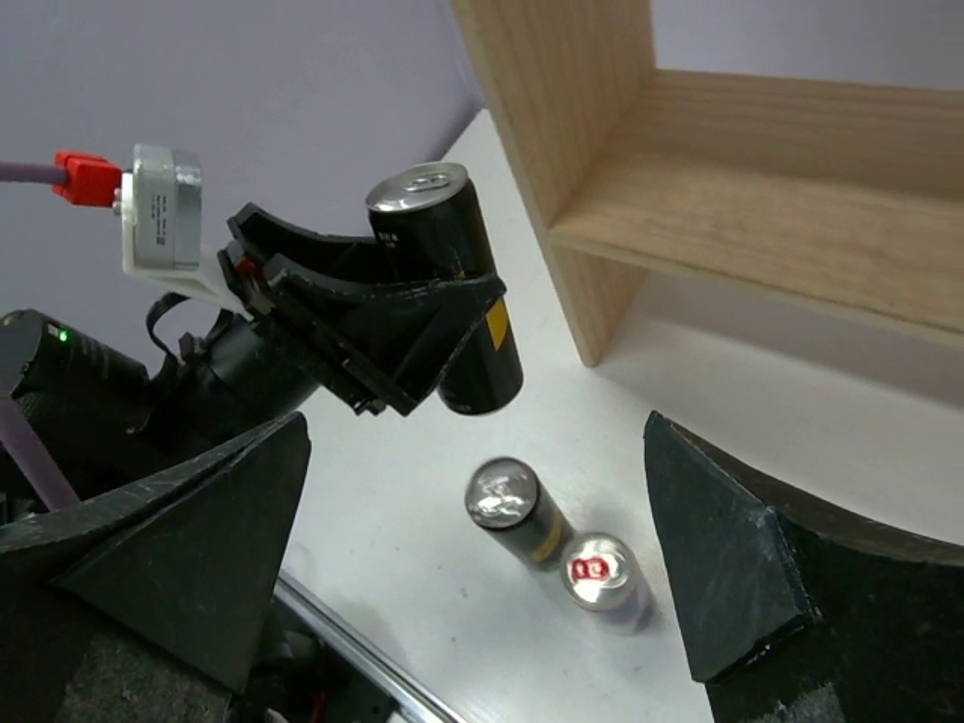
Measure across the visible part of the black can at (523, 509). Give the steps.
Actual size ≈ 5.1 cm
Edges: (498, 540), (543, 485)
Size in pixels = √((543 - 498)² + (540 - 485)²) = 71 px
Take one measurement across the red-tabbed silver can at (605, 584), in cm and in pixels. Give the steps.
Actual size ≈ 4.8 cm
Edges: (583, 607), (634, 555)
Size in pixels = √((634 - 583)² + (607 - 555)²) = 73 px
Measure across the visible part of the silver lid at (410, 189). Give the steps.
Actual size ≈ 5.4 cm
Edges: (366, 205), (466, 171)
Size in pixels = √((466 - 366)² + (205 - 171)²) = 106 px
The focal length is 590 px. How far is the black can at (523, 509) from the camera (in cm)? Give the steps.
Depth = focal length · actual size / size in pixels = 590 · 5.1 / 71 = 42.4 cm
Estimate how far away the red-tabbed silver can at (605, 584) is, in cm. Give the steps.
Depth = focal length · actual size / size in pixels = 590 · 4.8 / 73 = 38.8 cm
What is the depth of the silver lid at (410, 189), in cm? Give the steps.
Depth = focal length · actual size / size in pixels = 590 · 5.4 / 106 = 30.1 cm
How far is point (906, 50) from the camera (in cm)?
54.6
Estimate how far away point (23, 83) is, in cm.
47.8
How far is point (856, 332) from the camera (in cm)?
55.6
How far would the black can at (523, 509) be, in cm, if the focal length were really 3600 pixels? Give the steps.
Depth = focal length · actual size / size in pixels = 3600 · 5.1 / 71 = 258.6 cm
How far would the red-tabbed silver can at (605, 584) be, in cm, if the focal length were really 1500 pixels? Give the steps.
Depth = focal length · actual size / size in pixels = 1500 · 4.8 / 73 = 98.6 cm
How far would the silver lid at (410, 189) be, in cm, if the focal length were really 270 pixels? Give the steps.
Depth = focal length · actual size / size in pixels = 270 · 5.4 / 106 = 13.8 cm
